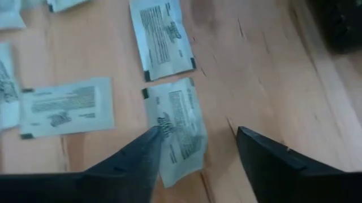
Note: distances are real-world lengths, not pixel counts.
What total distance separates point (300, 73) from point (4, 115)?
19.7cm

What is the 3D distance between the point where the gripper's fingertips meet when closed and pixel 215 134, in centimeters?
0.9

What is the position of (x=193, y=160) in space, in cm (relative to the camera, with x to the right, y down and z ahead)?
(0.6, 3.5, 10.9)

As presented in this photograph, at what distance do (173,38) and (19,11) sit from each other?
0.12 metres

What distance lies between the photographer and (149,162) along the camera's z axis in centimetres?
8.2

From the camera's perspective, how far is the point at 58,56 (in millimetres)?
129

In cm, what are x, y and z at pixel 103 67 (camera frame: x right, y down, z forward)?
(-5.4, -2.4, 12.5)

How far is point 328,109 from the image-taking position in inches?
4.21

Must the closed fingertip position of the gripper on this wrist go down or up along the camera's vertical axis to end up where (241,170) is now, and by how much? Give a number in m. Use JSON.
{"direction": "down", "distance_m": 0.021}

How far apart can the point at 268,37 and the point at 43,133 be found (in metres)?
0.16

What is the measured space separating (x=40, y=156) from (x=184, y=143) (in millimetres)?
95

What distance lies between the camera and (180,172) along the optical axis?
0.358ft

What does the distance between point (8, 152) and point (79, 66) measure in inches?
2.91

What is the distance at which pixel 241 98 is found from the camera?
113 mm

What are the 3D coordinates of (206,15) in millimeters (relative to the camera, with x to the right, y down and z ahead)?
(16, -59, 124)

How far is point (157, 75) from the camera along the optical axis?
0.12 metres

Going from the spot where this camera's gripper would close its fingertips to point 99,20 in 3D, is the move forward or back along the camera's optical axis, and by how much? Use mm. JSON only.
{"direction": "forward", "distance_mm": 22}

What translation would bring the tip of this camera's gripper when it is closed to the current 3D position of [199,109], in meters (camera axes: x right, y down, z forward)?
(0.000, -0.014, 0.005)

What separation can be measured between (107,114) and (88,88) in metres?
0.02

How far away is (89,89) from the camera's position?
0.12 meters

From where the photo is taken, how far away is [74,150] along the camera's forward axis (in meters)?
0.12

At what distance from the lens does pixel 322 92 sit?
4.28 inches
